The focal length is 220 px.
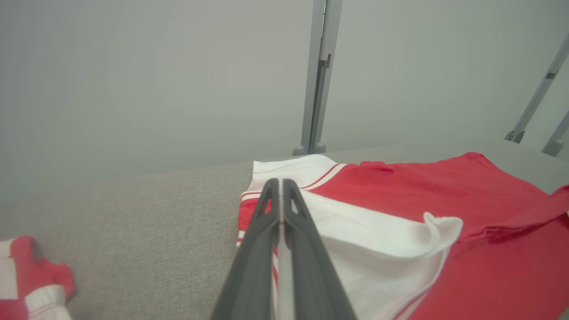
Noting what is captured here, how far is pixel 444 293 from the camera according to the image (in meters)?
0.168

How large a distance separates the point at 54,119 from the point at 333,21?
2.249 feet

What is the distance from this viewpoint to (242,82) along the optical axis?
53.7 cm

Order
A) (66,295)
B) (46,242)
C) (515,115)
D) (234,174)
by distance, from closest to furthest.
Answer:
(66,295), (46,242), (234,174), (515,115)

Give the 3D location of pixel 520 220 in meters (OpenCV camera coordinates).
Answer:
(0.263, 0.056, 0.227)

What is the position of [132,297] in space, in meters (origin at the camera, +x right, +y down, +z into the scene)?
(-0.116, 0.098, 0.161)

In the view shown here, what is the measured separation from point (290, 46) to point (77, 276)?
559 mm

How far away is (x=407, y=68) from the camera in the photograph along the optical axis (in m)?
0.637

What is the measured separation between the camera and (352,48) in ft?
1.872

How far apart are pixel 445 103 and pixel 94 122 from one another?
1.041m

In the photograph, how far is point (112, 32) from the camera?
41.5 cm

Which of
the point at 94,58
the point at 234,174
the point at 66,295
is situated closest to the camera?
the point at 66,295

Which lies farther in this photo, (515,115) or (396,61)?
(515,115)

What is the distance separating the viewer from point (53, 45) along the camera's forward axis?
0.395 meters

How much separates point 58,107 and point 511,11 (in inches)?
49.25

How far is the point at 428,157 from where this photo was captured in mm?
382

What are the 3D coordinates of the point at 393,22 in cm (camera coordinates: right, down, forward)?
(28.8, -38.9, 55.6)

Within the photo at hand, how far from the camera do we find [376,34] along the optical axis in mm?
565

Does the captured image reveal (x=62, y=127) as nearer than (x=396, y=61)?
Yes

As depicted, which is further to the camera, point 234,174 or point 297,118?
point 297,118

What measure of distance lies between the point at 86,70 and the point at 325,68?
550mm

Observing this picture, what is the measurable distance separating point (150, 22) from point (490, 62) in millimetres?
1000

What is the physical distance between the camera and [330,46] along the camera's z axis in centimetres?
55.6
